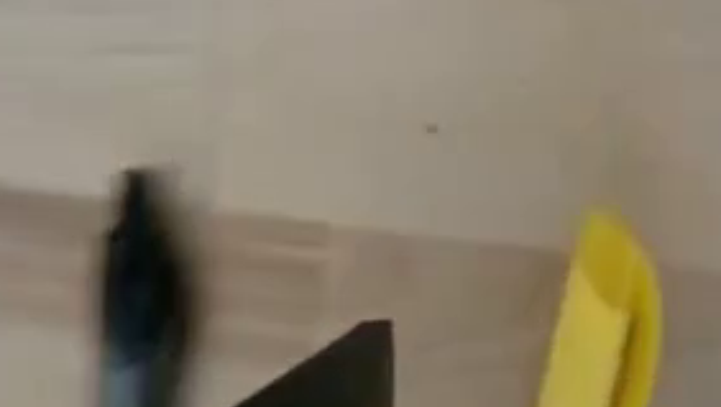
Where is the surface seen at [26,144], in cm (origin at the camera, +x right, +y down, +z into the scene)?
(-6.0, -1.1, 16.1)

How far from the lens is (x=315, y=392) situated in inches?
3.28

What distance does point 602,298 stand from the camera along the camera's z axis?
136 millimetres

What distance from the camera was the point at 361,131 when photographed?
0.146 metres

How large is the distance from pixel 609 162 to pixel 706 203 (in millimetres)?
18

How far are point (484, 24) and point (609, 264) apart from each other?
0.046 metres

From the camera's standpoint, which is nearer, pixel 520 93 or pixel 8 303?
pixel 520 93

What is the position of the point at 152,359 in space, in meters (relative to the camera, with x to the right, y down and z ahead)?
(-0.038, 0.029, 0.160)

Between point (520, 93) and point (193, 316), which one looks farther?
point (193, 316)

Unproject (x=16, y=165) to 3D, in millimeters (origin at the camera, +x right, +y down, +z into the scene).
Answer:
(-62, -7, 162)

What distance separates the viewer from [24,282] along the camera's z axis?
6.55 inches

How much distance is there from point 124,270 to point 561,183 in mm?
81

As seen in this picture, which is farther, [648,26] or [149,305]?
[149,305]

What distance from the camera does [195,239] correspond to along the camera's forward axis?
15.6cm

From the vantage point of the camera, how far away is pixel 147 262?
157 millimetres

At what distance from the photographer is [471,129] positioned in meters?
0.141

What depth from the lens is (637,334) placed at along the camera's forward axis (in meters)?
0.138

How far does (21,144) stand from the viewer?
161 millimetres

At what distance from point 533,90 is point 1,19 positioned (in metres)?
0.095

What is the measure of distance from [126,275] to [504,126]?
7.4 cm
